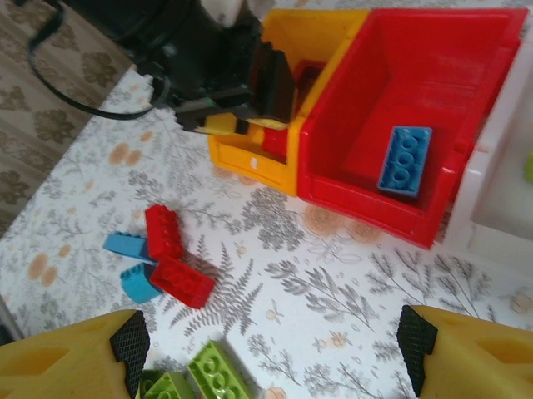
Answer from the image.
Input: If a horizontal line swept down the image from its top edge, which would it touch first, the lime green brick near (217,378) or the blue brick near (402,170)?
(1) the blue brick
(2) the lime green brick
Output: 1
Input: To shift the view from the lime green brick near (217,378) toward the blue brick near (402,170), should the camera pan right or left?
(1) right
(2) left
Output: 1
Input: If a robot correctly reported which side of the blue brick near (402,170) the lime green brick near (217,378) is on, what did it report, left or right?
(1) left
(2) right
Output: 1
